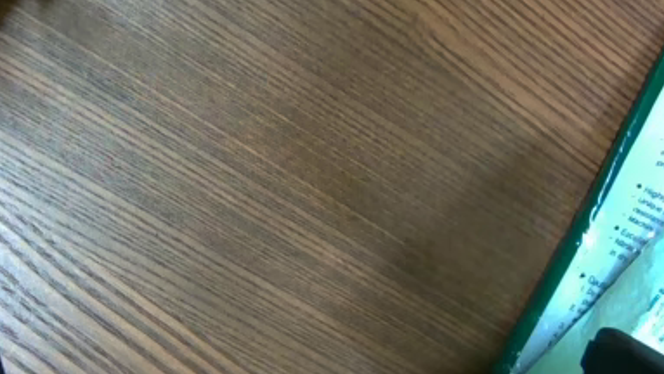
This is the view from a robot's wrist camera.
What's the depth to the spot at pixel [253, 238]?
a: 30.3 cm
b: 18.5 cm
b
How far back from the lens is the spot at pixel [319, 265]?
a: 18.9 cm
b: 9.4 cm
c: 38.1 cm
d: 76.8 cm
a
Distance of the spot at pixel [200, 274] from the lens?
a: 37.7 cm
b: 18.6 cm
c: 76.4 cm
b
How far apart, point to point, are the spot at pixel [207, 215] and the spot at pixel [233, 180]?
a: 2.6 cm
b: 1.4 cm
b
